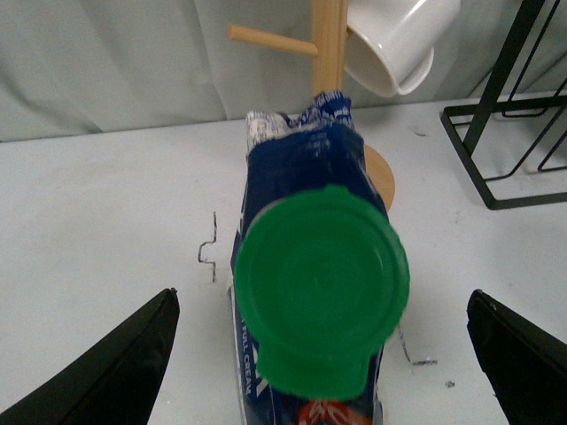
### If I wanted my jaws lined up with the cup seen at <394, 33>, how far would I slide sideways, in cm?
5.9 to the right

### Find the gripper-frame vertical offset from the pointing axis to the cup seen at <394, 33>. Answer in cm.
6.0 up

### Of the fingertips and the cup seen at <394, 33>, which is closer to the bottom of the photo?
the fingertips

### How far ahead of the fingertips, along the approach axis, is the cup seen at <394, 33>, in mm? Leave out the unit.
163

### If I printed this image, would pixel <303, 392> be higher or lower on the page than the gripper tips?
lower

